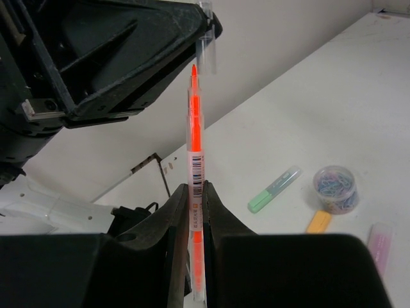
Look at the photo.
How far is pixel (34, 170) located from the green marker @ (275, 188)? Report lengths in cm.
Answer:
62.2 centimetres
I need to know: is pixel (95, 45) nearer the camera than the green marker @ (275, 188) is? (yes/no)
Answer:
Yes
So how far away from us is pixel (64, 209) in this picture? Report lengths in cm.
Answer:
40.9 centimetres
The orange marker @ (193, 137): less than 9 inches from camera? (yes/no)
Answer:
Yes
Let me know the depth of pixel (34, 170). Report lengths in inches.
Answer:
26.4 inches
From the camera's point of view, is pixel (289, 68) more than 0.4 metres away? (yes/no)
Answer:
Yes
